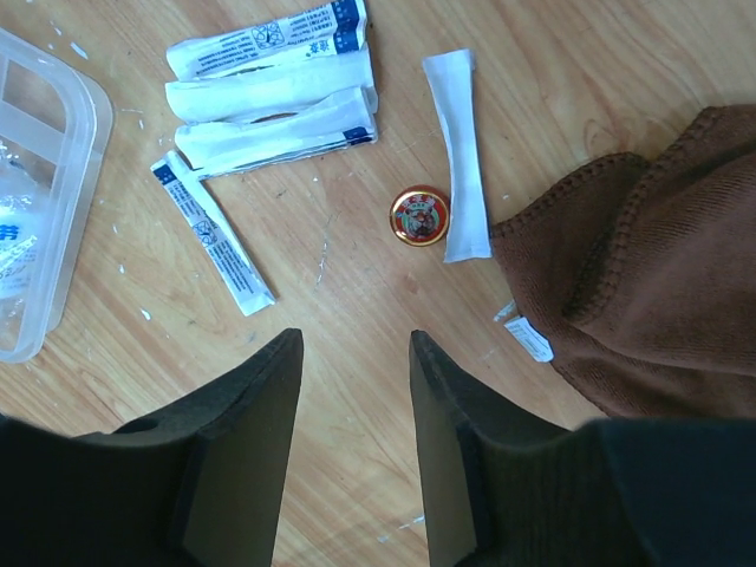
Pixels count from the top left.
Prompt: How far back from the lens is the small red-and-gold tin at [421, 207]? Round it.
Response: 0.19 meters

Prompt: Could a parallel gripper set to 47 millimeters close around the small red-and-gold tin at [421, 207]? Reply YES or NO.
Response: YES

